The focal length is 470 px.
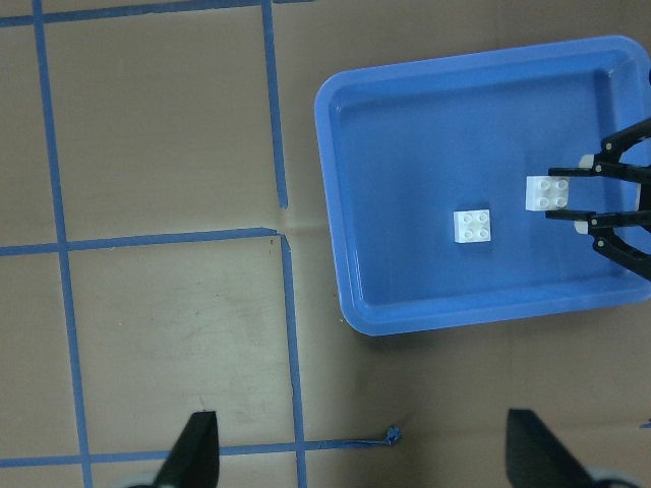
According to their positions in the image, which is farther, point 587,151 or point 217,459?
point 587,151

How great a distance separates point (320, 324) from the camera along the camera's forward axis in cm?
51.2

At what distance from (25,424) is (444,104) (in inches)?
22.77

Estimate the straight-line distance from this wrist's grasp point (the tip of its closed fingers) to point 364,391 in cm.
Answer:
37.1

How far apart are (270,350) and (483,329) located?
233 millimetres

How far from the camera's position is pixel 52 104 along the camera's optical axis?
0.500 meters

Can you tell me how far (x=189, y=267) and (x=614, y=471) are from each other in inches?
20.44

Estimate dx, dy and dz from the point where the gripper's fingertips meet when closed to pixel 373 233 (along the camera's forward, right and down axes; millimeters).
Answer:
(342, 35, -69)

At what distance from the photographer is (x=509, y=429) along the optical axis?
0.470 ft

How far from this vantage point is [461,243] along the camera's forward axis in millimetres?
502

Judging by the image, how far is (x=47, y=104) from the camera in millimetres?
500

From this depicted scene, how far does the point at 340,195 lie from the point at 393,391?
0.223 metres

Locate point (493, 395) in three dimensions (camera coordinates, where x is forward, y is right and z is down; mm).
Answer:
(514, 179, 167)

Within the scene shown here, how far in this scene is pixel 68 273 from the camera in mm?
512

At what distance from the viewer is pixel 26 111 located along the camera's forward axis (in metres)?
0.501

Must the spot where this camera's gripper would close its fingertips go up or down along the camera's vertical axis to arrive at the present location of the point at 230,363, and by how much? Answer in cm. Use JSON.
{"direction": "down", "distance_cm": 7.3}

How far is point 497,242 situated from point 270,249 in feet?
0.799

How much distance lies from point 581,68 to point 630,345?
0.299 m

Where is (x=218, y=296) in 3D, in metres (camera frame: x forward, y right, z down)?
(0.511, -0.121, 0.058)

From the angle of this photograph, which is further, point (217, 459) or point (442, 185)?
point (442, 185)

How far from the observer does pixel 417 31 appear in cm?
49.0

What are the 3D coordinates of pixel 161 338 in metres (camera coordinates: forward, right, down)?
(0.516, -0.185, 0.104)

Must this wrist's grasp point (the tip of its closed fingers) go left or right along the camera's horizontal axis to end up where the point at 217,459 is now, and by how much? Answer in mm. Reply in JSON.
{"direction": "left", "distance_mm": 47}

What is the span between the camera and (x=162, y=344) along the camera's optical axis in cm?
51.6

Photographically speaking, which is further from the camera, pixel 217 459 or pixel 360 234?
pixel 360 234
